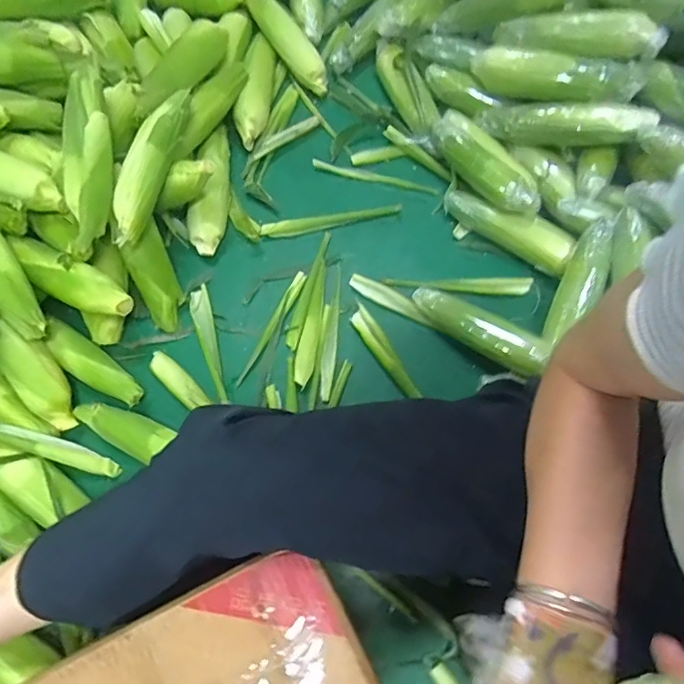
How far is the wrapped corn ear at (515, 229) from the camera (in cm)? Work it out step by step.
Endpoints: (446, 192), (568, 259)
Actual size ≈ 20.0 cm
Apparent size = sqrt((568 - 446)^2 + (259 - 192)^2) = 139 px
Focal length ≈ 500 px
Depth = focal length * actual size / apparent size = 500 * 20.0 / 139 = 71.9 cm
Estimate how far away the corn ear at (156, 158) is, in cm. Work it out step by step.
Endpoints: (181, 89), (119, 248)
Actual size ≈ 21.9 cm
Apparent size = sqrt((181 - 119)^2 + (248 - 89)^2) = 171 px
Depth = focal length * actual size / apparent size = 500 * 21.9 / 171 = 64.0 cm
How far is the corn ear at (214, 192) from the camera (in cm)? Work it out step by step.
Endpoints: (221, 125), (201, 256)
Actual size ≈ 19.8 cm
Apparent size = sqrt((221 - 201)^2 + (256 - 125)^2) = 133 px
Depth = focal length * actual size / apparent size = 500 * 19.8 / 133 = 74.4 cm
